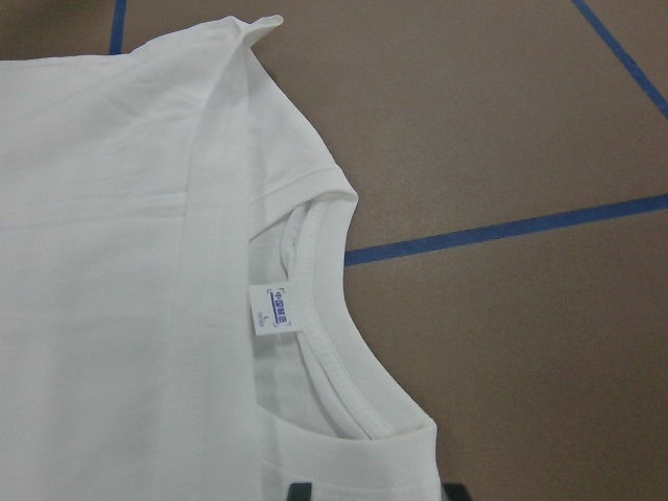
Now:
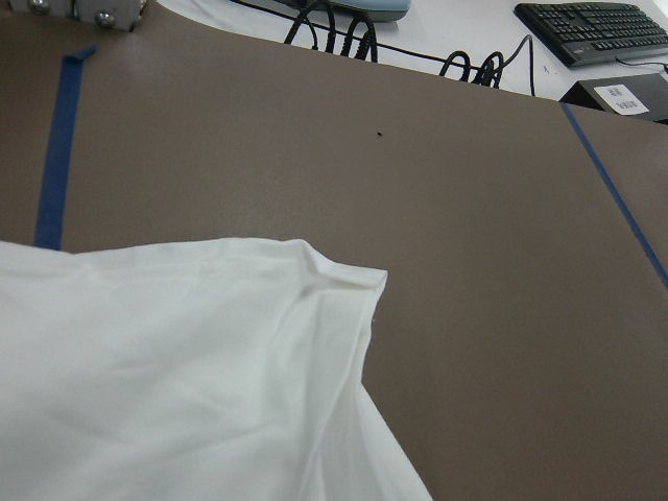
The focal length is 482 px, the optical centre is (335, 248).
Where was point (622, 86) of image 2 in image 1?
out of view
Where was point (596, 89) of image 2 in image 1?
out of view
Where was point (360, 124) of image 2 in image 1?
out of view
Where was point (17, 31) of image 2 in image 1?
out of view
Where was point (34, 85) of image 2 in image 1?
out of view
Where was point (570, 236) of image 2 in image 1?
out of view
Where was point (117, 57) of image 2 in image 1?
out of view
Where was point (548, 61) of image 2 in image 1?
out of view
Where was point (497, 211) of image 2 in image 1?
out of view
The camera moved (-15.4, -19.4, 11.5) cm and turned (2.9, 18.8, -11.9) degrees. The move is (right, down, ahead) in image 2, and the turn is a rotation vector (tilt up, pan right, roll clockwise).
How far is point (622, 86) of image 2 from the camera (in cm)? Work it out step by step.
Match in image 1: out of view, so can't triangulate
Depth by eye ≈ 63.0 cm
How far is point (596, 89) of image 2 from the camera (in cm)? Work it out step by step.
Match in image 1: out of view, so can't triangulate
Depth by eye ≈ 59.2 cm
